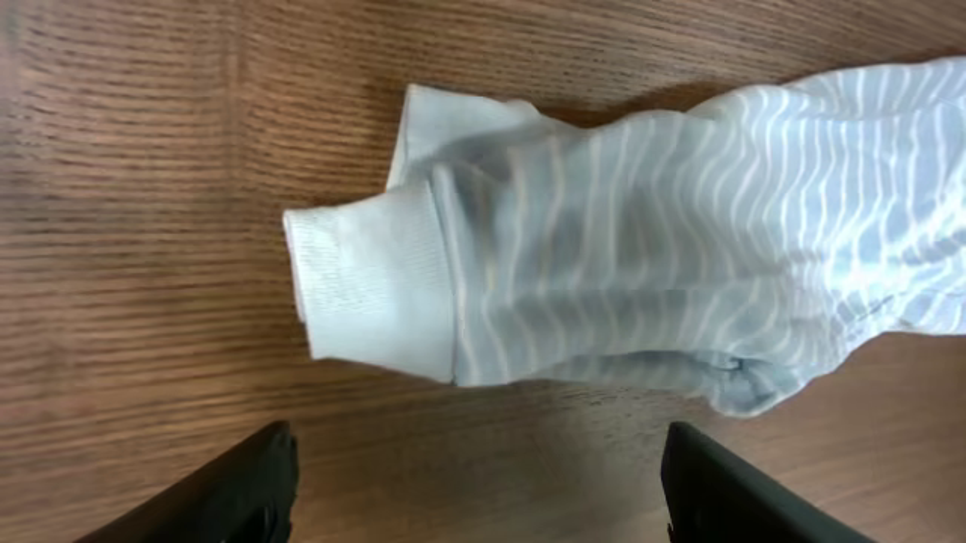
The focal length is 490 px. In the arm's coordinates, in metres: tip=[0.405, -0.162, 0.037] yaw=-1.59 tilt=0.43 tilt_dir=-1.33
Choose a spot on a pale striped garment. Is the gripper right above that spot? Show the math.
Pale striped garment: pixel (675, 251)
Going straight down, the gripper lands at: (432, 374)
Error right in the picture: about 0.076 m
Error up in the picture: about 0.021 m
Picture right, in the arm's axes = (cos(yaw), sin(yaw)) = (cos(-1.59), sin(-1.59)) = (-0.019, -1.000)
Picture up, in the arm's axes = (-sin(yaw), cos(yaw)) = (1.000, -0.019)
Move = error right * picture right + error up * picture up = 0.076 * (-0.019, -1.000) + 0.021 * (1.000, -0.019) = (0.020, -0.076) m
Goal = tip + move = (0.405, -0.162) + (0.020, -0.076) = (0.425, -0.238) m
Length of the move = sqrt(0.020^2 + (-0.076)^2) = 0.079 m
Lined up (within 0.02 m)? 0.079 >= 0.02, so no
